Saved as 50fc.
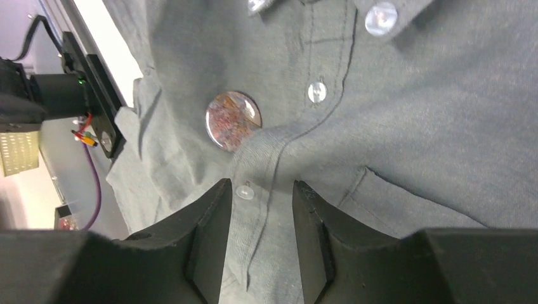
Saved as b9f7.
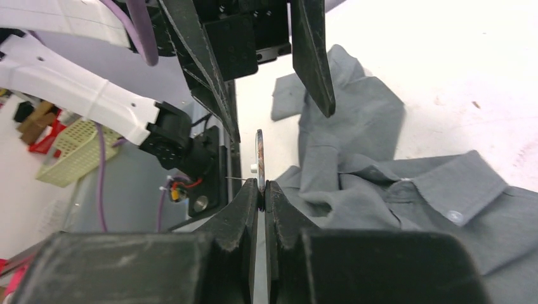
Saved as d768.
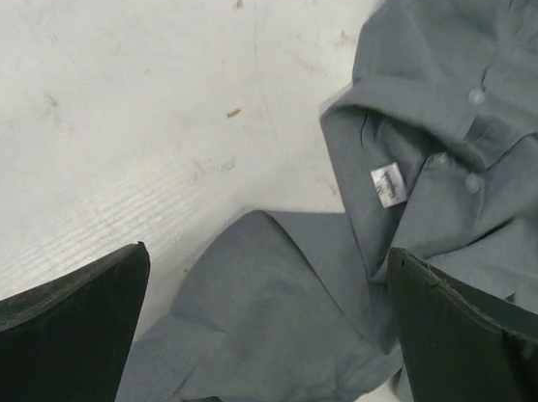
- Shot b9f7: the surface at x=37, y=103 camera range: 232.0 cm.
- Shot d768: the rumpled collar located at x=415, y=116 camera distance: 30.1 cm.
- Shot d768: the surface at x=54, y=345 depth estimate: 9.0 cm.
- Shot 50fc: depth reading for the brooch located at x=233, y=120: 19.1 cm.
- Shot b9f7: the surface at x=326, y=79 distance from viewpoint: 17.8 cm.
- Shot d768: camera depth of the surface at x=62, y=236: 27.8 cm.
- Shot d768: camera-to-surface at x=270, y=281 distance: 30.4 cm.
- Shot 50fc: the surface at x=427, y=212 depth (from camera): 12.4 cm.
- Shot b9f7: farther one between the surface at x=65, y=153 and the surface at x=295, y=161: The surface at x=65, y=153.
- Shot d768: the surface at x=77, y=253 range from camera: 27.9 cm.
